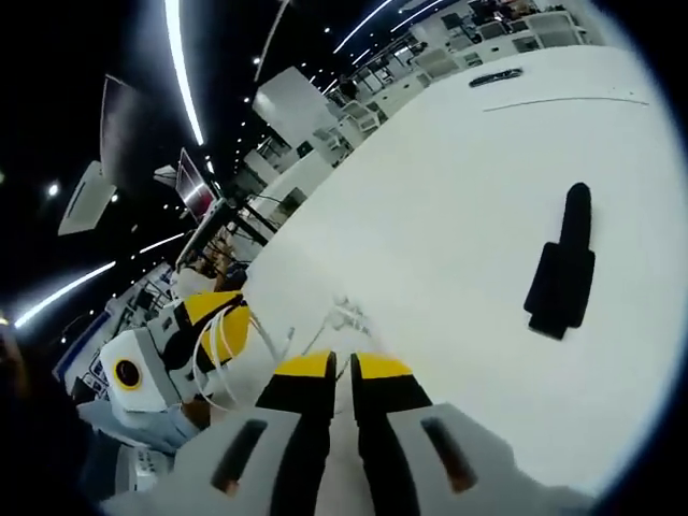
- So which is further, the surface at [502, 197] or the surface at [245, 240]?
= surface at [245, 240]
- Give me the range from the camera to the surface at [158, 330]. In inches, please. Digits only.
= 4.7
- does the surface at [253, 434] sit further than 4 inches away from the lens
= No.
- How far back from the lens is the surface at [202, 88]? In inches, please. Digits only.
= 92.5
- which one is more distant the surface at [384, 259] or the surface at [304, 184]
= surface at [304, 184]
